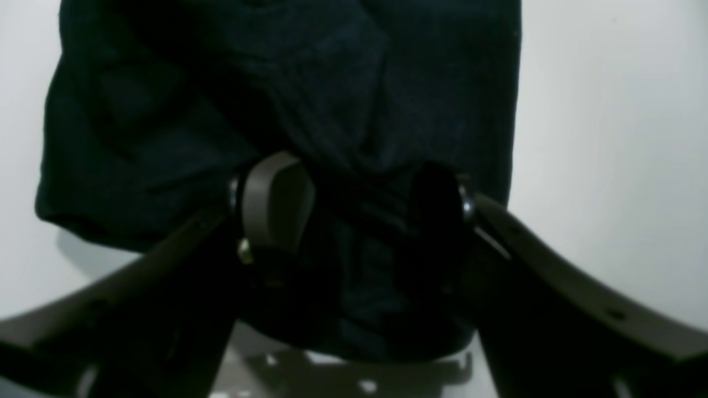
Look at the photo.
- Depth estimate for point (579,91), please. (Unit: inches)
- Approximately 8.0 in.
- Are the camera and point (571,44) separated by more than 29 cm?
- No
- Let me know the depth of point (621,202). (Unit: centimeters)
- I'd say 20.8 cm.
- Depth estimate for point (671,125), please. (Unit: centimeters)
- Approximately 21.7 cm.
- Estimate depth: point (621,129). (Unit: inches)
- About 8.2 in.
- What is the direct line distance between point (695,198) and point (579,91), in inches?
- I'd say 5.0 in.
